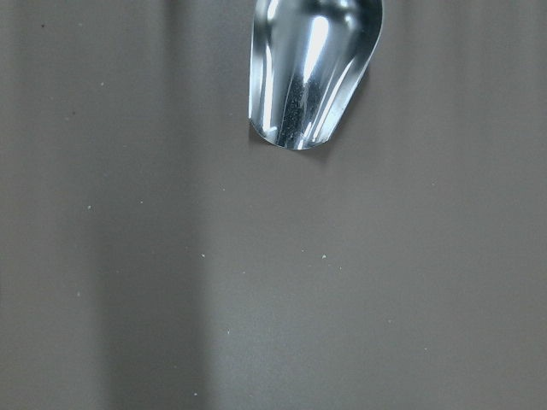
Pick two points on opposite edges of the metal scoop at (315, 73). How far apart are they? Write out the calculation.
Real size: about 8.7 cm
Edges: (250, 72), (361, 75)
Size in the image = sqrt((361 - 250)^2 + (75 - 72)^2) = 111 px
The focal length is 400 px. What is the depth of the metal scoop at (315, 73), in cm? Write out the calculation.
Depth = focal length * real size / size in the image = 400 * 8.7 / 111 = 31.4 cm
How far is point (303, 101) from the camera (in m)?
0.32
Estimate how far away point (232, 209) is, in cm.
33.7
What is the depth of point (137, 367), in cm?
33.6
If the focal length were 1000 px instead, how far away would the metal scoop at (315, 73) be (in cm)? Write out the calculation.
Depth = focal length * real size / size in the image = 1000 * 8.7 / 111 = 78.4 cm
